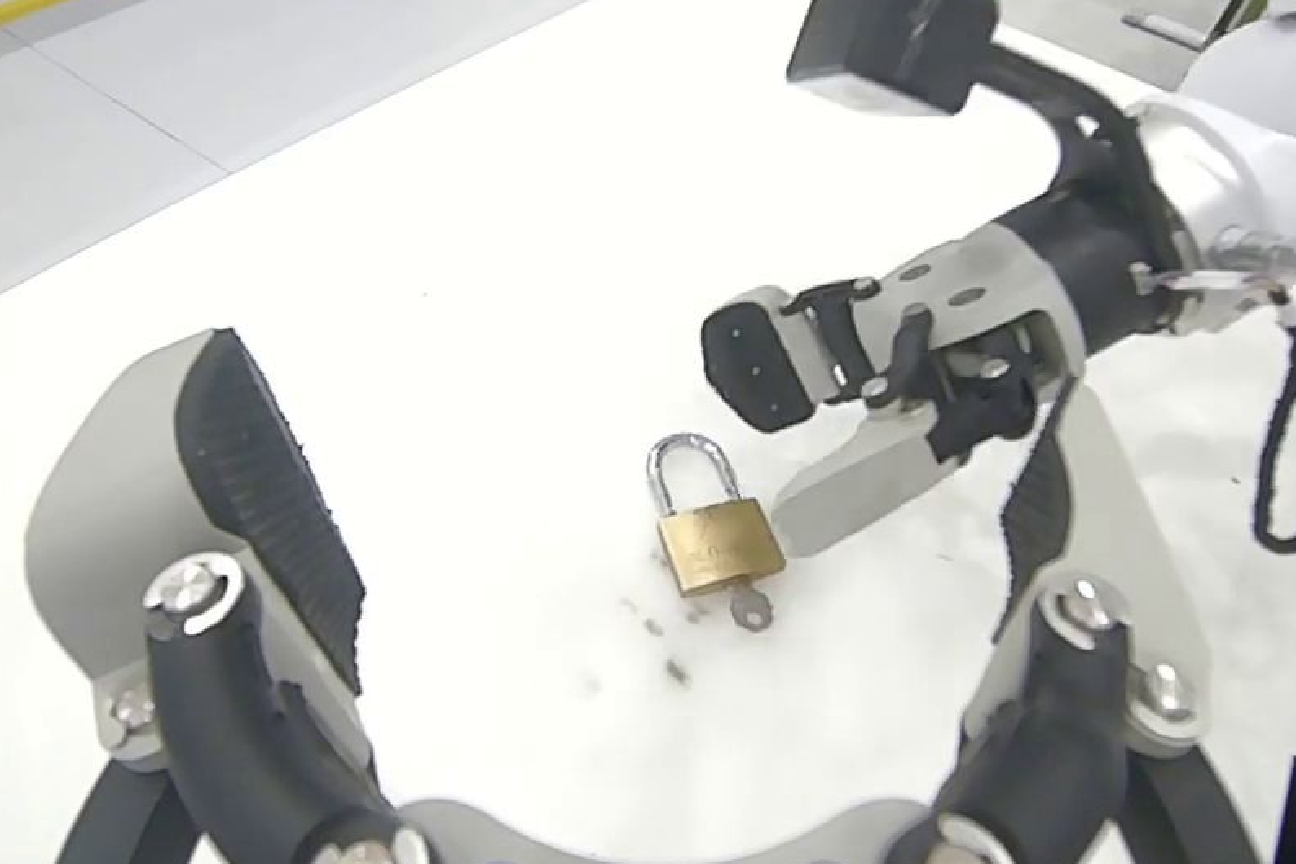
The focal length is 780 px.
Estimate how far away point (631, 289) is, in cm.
42.8
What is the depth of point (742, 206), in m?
0.486
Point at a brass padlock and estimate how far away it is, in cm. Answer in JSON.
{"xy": [719, 545], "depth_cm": 31.9}
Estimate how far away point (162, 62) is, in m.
1.552
